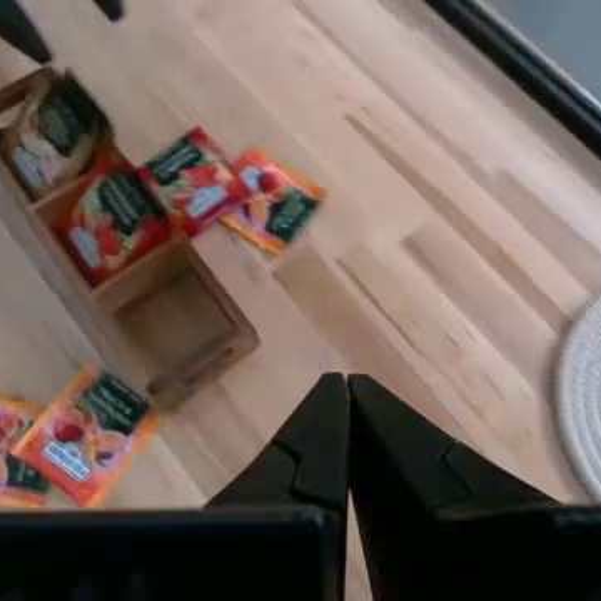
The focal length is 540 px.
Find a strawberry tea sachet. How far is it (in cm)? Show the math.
Pixel: (89, 433)
Edge pixels: (50, 404), (128, 464)
Span in the image = √((128 - 50)² + (464 - 404)²) = 98 px
Actual span ≈ 6.6 cm
Distance = focal length × actual span / span in the image = 540 × 6.6 / 98 = 36.4 cm
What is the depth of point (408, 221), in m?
0.423
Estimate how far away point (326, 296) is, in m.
0.403
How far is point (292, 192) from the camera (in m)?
0.421
